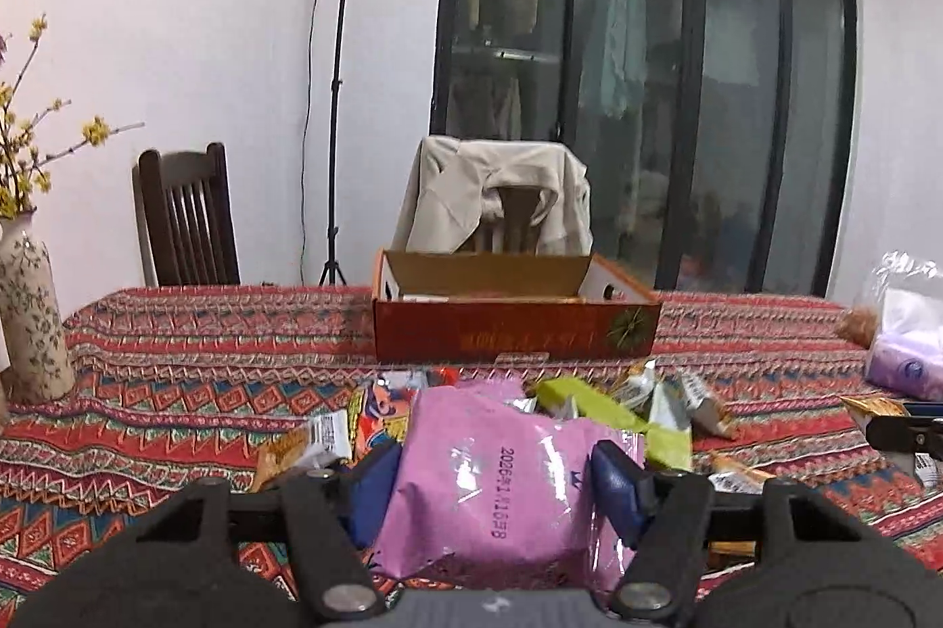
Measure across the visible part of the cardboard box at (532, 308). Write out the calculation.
Real size ≈ 32.5 cm
Opposite edges: (373, 306), (660, 311)
Size in the image = √((660 - 373)² + (311 - 306)²) = 287 px
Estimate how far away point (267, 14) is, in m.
1.246
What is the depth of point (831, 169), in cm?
238.9
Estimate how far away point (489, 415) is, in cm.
14.2
